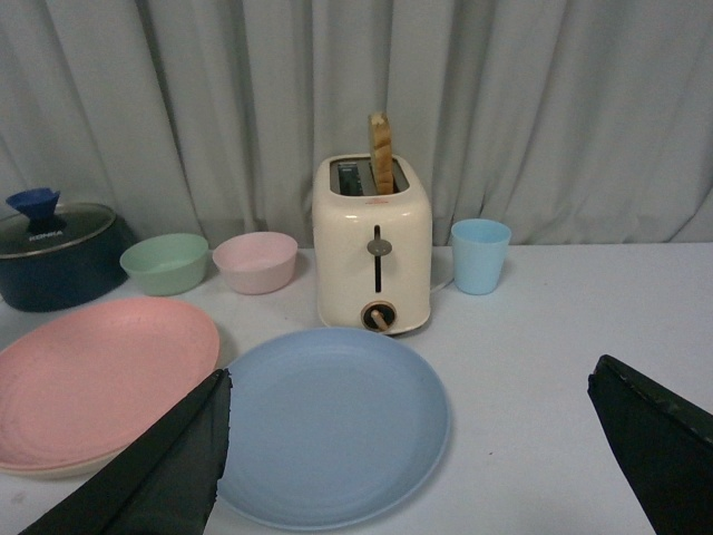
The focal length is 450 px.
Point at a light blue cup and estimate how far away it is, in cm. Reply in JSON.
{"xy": [479, 233], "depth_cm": 61.0}
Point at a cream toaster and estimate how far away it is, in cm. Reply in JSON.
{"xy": [372, 236], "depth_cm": 44.6}
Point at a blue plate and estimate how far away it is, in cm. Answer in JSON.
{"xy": [340, 415], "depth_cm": 42.0}
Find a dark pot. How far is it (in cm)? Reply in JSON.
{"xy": [60, 256], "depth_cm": 56.0}
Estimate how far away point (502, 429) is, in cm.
40.8
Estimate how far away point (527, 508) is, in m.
0.34
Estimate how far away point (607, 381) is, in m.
0.09
